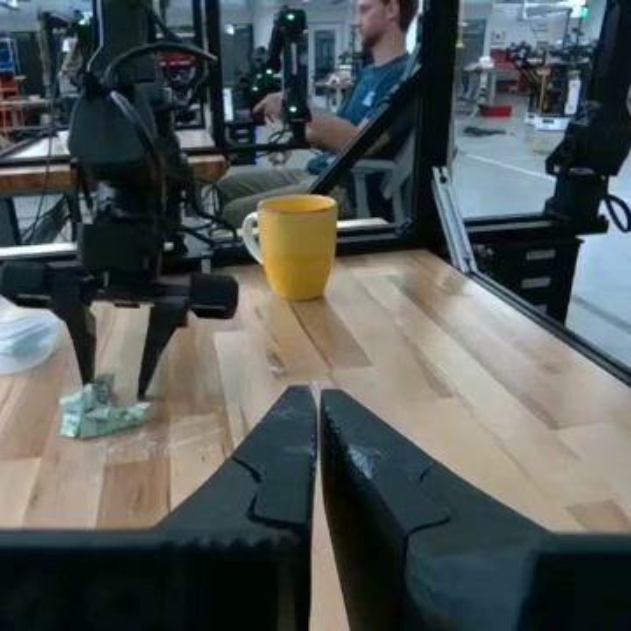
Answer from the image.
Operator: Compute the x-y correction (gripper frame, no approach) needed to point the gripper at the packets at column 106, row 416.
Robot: 135 millimetres to the left; 156 millimetres down
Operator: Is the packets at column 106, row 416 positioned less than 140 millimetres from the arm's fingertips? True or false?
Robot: false
